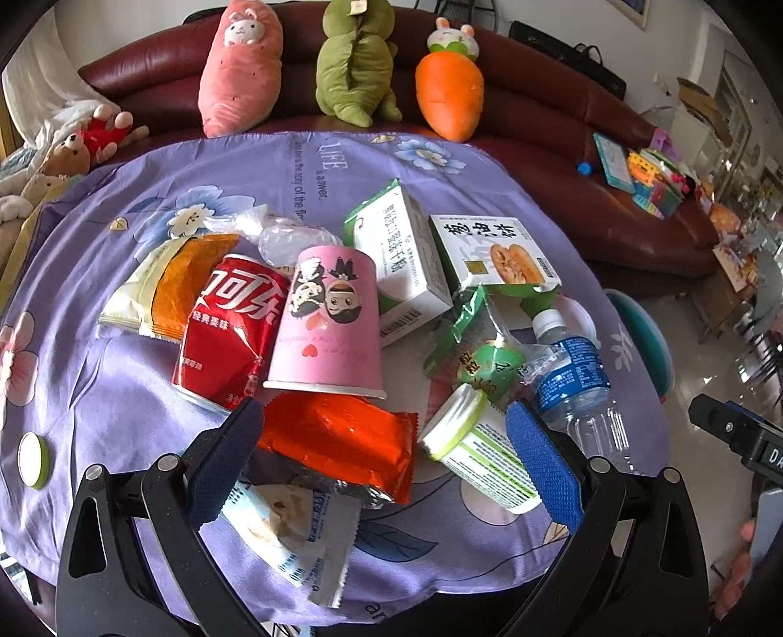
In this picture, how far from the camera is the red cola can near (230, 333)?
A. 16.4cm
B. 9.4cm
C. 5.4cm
A
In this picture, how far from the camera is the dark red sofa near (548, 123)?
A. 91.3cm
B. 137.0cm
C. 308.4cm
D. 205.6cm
A
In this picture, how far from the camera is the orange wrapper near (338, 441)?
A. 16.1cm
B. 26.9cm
A
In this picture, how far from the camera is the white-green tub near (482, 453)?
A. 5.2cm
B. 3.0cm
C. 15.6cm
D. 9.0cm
C
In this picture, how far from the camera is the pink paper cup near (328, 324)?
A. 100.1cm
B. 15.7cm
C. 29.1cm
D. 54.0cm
B
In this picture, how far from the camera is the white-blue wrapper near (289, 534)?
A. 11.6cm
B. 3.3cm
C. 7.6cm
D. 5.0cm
A
